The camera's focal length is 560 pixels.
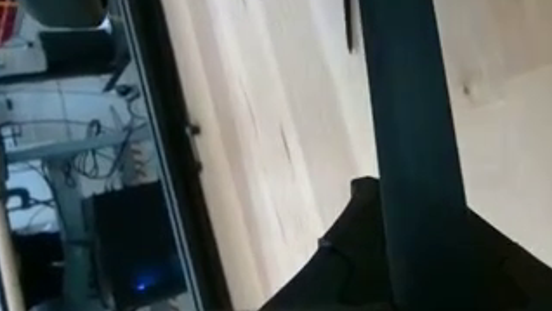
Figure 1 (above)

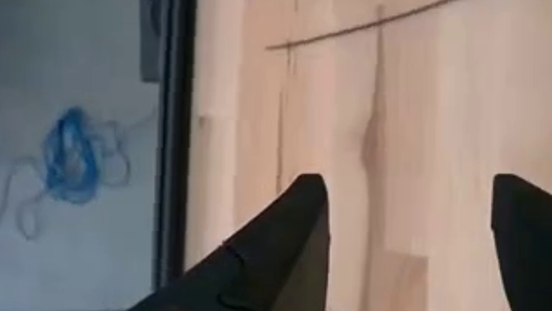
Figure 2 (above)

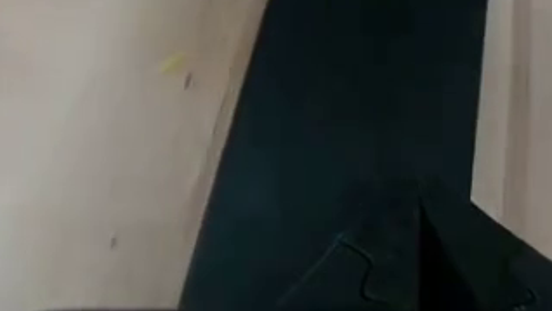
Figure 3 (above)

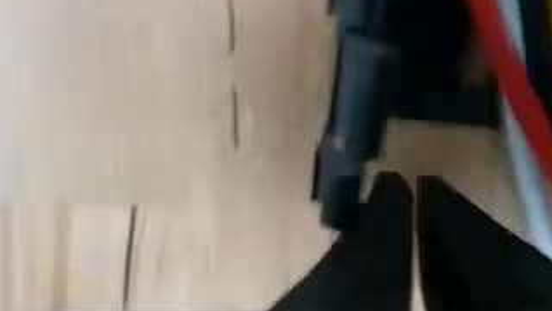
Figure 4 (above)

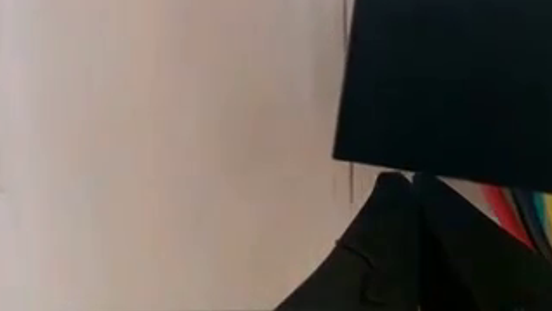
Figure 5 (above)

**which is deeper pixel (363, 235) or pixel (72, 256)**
pixel (72, 256)

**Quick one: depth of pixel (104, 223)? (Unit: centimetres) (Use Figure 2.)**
198.6 centimetres

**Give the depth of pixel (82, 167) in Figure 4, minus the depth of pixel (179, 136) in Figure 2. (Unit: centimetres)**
-39.9 centimetres

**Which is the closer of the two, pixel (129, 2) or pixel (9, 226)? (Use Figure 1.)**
pixel (129, 2)

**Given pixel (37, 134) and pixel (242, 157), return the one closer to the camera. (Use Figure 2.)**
pixel (242, 157)

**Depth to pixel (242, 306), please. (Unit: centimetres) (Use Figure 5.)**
17.3 centimetres

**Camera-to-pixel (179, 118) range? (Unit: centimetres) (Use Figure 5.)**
16.6 centimetres

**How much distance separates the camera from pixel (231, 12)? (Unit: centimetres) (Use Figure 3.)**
16.4 centimetres

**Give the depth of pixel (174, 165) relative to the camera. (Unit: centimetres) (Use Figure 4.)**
11.2 centimetres

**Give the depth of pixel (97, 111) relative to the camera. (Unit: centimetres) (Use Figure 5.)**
17.0 centimetres

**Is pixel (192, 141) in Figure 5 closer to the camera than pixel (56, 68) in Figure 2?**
yes

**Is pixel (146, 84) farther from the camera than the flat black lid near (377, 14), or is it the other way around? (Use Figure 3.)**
pixel (146, 84)

